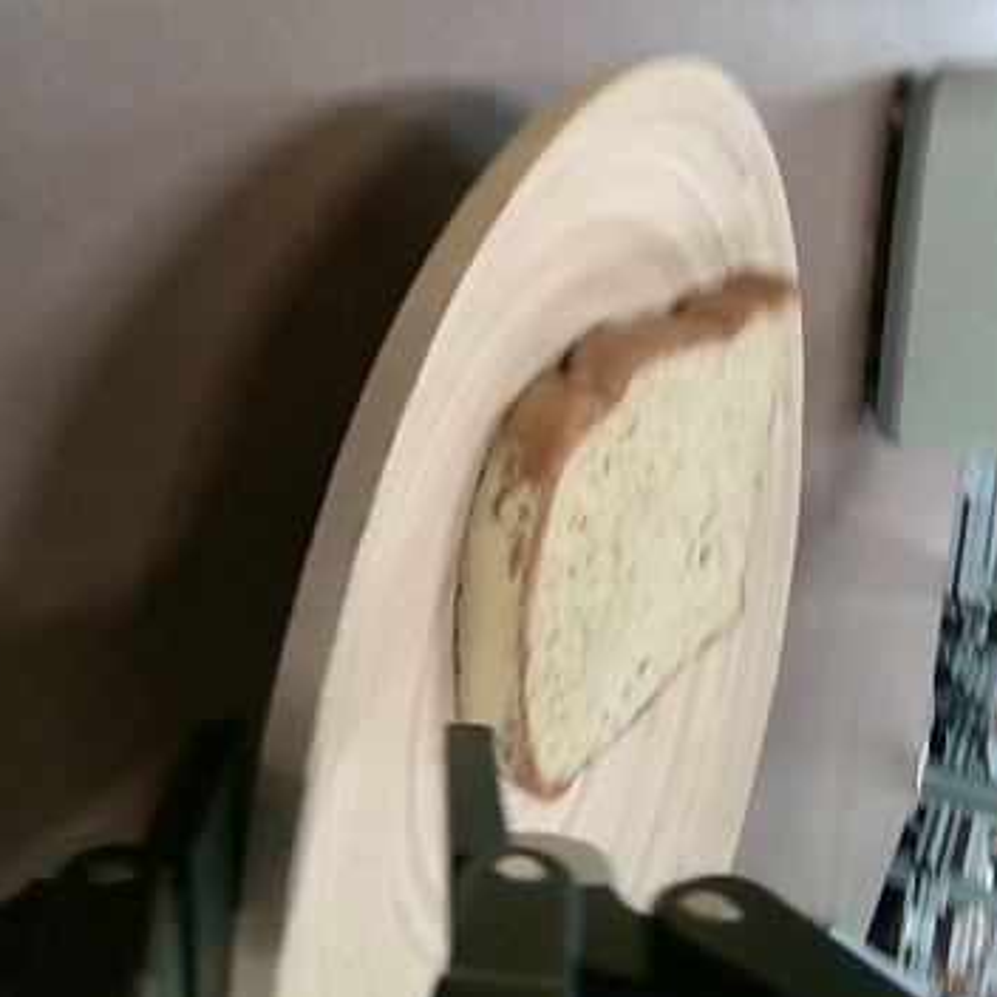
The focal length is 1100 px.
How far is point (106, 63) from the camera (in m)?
0.166
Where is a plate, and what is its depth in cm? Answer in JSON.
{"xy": [641, 191], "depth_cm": 25.7}
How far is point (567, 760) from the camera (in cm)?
26.4
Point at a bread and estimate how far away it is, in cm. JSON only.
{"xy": [621, 474], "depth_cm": 25.8}
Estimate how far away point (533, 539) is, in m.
0.230
